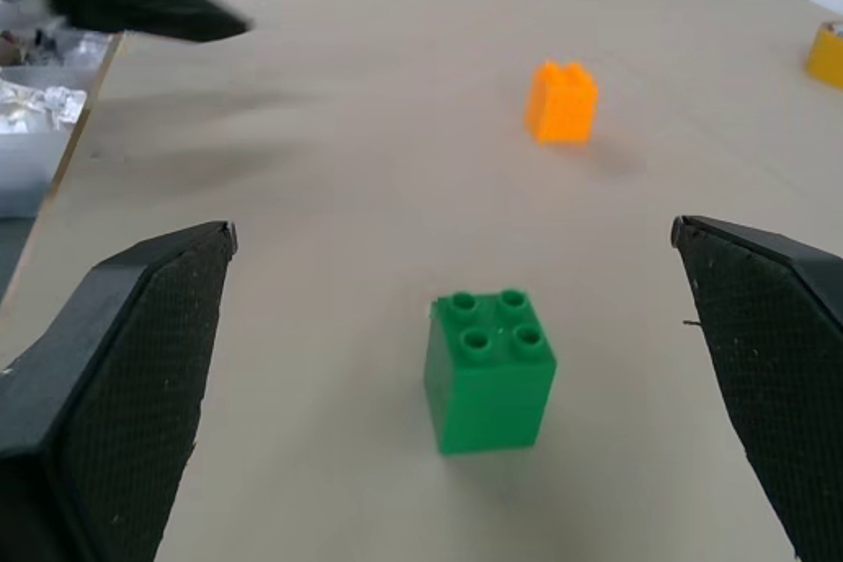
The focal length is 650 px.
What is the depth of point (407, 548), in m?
0.172
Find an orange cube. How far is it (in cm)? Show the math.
Location: (562, 102)
Opposite edges: (559, 142), (564, 67)
Span in pixels = √((564 - 559)² + (142 - 67)²) = 75 px
True span ≈ 4.5 cm
Distance = focal length × true span / span in pixels = 650 × 4.5 / 75 = 39.0 cm
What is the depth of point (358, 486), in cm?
18.6
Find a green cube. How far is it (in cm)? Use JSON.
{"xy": [490, 366], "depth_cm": 18.2}
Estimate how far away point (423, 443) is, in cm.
20.1
